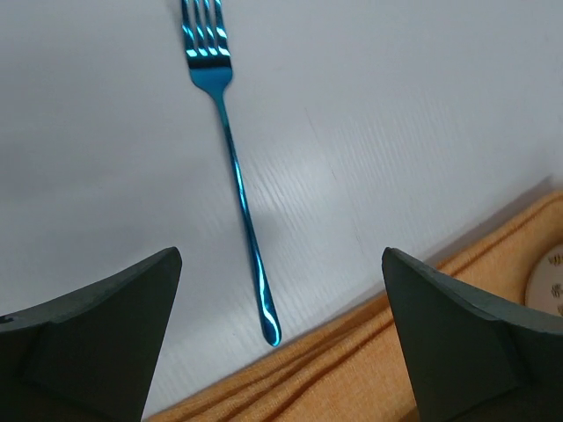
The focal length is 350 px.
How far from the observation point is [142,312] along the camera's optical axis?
0.111 m

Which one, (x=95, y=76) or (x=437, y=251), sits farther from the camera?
(x=437, y=251)

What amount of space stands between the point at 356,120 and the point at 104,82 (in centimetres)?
14.6

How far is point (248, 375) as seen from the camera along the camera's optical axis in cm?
21.2

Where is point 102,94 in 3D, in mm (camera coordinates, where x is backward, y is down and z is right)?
(-172, -61, -91)

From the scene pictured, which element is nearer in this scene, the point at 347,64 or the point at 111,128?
the point at 111,128

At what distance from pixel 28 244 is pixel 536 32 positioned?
14.63 inches

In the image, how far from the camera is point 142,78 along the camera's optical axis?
0.178 meters

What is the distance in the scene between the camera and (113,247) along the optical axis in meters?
0.182

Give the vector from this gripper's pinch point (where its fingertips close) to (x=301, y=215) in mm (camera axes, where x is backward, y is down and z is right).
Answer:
(-67, -18, 12)

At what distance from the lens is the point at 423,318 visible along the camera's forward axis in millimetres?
106

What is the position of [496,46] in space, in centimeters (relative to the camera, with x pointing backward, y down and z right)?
(-25.4, -12.7, 15.8)

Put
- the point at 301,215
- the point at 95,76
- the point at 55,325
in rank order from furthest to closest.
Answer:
the point at 301,215, the point at 95,76, the point at 55,325

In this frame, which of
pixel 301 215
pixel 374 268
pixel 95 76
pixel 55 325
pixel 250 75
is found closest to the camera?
pixel 55 325

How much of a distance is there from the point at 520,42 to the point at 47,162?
1.082ft

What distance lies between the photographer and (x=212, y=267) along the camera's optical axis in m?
0.201

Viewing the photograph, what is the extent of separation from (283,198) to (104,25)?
129mm

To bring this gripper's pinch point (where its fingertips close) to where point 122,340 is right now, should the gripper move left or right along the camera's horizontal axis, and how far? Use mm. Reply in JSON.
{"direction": "left", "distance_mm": 45}

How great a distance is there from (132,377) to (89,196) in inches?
4.23

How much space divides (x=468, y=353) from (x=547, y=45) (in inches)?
11.94

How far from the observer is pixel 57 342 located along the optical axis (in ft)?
0.231

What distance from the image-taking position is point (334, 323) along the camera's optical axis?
0.757 ft

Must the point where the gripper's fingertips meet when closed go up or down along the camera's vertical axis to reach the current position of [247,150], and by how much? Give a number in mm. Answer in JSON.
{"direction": "up", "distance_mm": 55}

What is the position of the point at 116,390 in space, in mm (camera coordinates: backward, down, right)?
(-94, 48, -46)

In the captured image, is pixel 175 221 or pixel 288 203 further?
pixel 288 203

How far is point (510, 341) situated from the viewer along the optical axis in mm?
66

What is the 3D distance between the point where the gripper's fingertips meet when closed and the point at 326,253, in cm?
8.2
